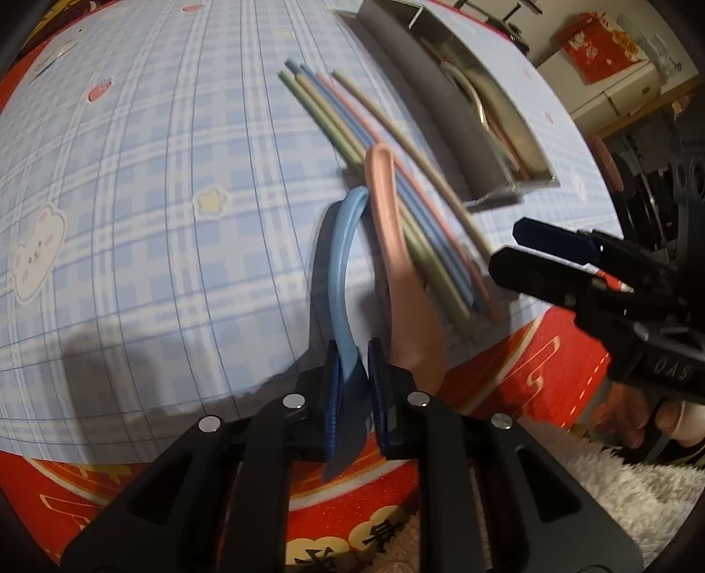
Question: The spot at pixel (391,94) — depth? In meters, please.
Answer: From where the picture was taken, the spot at pixel (391,94) is about 0.184 m away.

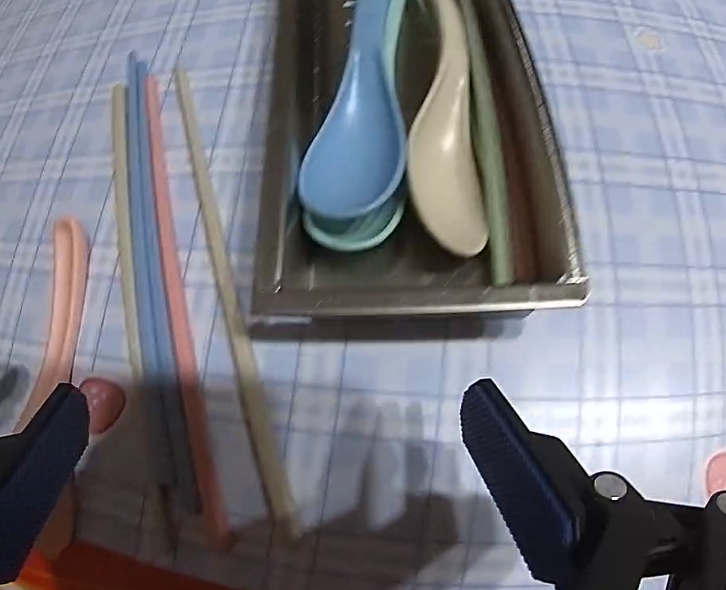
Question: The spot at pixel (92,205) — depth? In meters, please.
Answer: From where the picture was taken, the spot at pixel (92,205) is about 0.203 m away.

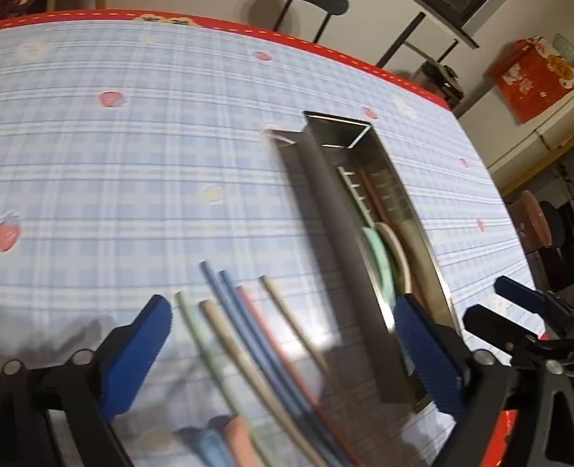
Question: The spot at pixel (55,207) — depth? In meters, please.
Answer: From where the picture was taken, the spot at pixel (55,207) is about 0.162 m away.

